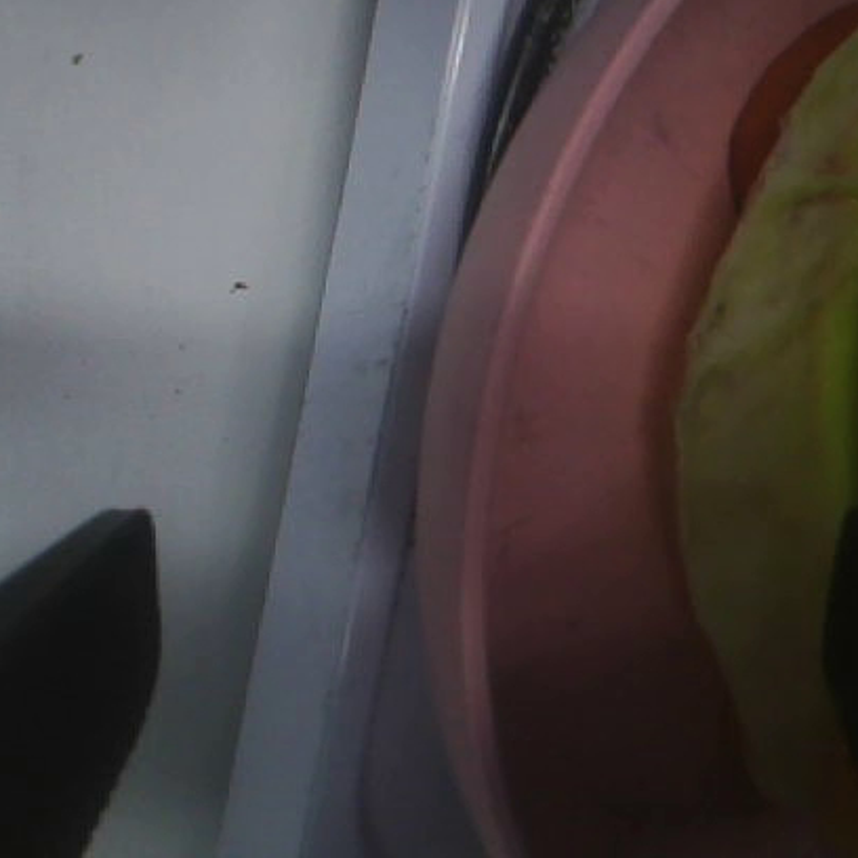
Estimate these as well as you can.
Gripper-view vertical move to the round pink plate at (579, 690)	Down.
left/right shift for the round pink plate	Right: 1.4 centimetres.
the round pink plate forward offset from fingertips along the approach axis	4.0 centimetres.
